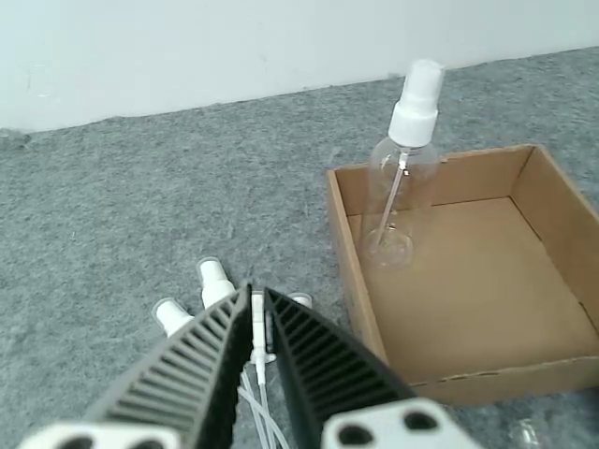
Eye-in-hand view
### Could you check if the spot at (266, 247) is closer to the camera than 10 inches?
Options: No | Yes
No

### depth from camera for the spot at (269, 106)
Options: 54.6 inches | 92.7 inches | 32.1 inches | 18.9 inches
18.9 inches

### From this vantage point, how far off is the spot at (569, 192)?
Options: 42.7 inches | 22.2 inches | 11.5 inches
11.5 inches

